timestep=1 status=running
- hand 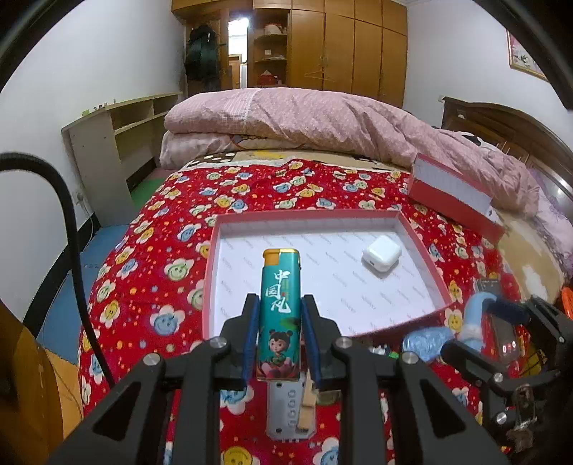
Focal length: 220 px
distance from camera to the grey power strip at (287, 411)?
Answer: 15.1 cm
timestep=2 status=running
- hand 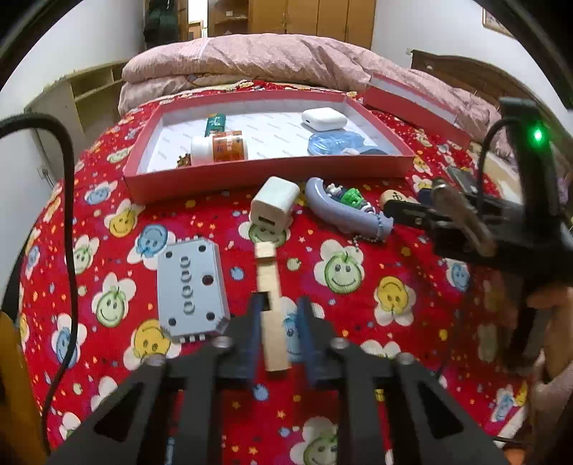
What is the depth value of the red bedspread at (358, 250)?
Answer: 15.1 cm
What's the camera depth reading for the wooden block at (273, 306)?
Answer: 11.7 cm
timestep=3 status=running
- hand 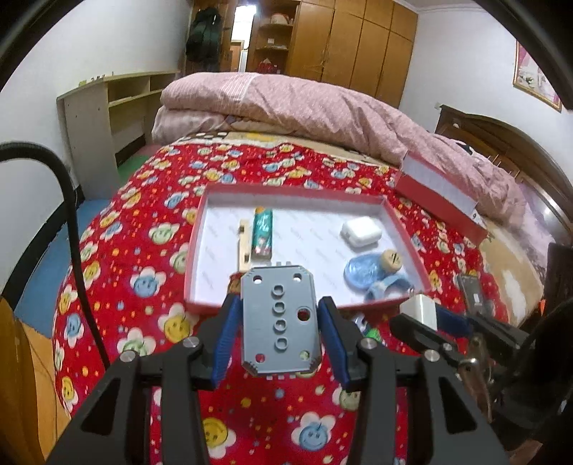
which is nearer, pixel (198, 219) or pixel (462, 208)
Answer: Pixel (198, 219)
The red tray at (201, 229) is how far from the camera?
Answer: 25.2 cm
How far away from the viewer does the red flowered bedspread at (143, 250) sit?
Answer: 22.8 cm
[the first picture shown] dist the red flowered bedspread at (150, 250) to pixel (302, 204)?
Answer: 25.7 cm
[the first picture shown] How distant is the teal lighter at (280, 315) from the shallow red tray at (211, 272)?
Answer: 14.6 cm
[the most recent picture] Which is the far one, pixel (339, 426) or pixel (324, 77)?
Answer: Pixel (324, 77)
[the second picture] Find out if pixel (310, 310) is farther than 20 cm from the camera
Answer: No
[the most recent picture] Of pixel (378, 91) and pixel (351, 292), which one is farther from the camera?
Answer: Pixel (378, 91)
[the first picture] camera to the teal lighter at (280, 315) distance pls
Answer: 11.4 cm
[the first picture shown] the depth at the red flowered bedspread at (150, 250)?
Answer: 28.0 cm
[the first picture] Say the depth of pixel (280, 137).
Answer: 65.2 cm
